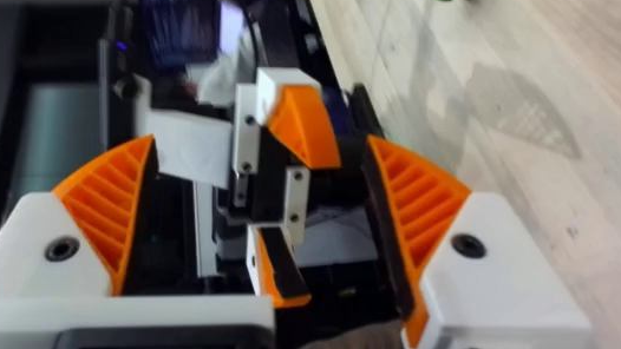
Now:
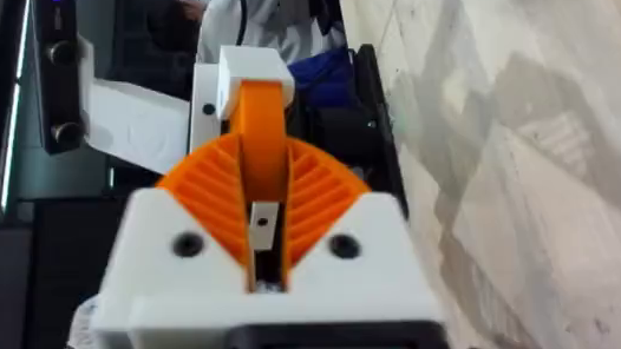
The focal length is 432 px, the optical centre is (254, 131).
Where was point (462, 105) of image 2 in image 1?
[443, 111]
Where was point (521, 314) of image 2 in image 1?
hidden
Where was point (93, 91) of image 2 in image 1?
[149, 118]
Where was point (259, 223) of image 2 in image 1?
[291, 219]
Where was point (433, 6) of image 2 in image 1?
[409, 38]
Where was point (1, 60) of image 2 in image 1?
[2, 156]
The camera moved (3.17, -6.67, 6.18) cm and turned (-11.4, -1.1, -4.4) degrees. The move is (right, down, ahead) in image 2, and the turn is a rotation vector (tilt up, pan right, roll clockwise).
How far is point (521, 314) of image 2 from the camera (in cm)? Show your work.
Match in image 1: hidden, so can't triangulate
Depth by eye ≈ 25.9 cm
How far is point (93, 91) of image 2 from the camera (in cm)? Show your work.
Match in image 1: (149, 118)
Lens distortion: small
With the camera's turn undone = (149, 118) rotated by (11.4, 1.1, 4.4) degrees = (160, 23)
Shift in y = 23 - 91 = -68 px
Pixels from centre = 23 - 131 = -108 px
Depth = (focal length * move down - pixels from centre * move ahead) / shift = (432 * (-6.67) - (-108) * 6.18) / (-68) = (-2881.44 - (-667.44)) / (-68) = -2214 / (-68) = 32.6 cm
